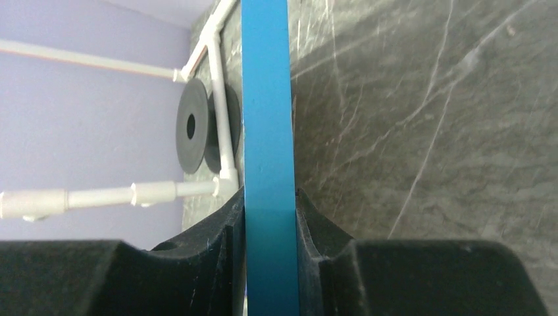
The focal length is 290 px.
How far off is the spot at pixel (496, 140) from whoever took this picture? Approx. 21.8cm.
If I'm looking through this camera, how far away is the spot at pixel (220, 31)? Approx. 64.5cm.
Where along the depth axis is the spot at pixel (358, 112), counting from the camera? Approx. 32.6cm.
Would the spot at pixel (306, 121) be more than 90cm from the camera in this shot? No.
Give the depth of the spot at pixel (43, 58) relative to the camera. Approx. 65.6cm.
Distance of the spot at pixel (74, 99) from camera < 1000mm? Yes.
